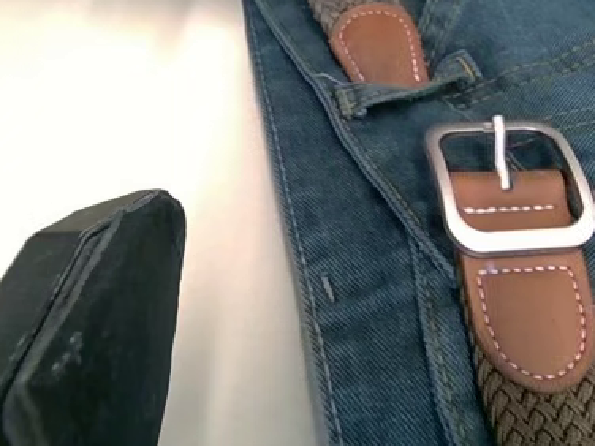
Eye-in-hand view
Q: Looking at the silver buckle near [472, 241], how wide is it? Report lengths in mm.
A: 38 mm
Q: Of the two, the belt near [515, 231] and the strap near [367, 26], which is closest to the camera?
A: The belt
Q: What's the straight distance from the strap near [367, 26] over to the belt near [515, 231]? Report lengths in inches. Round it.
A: 4 in
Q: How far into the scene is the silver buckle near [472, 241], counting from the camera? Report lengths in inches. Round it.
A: 6 in
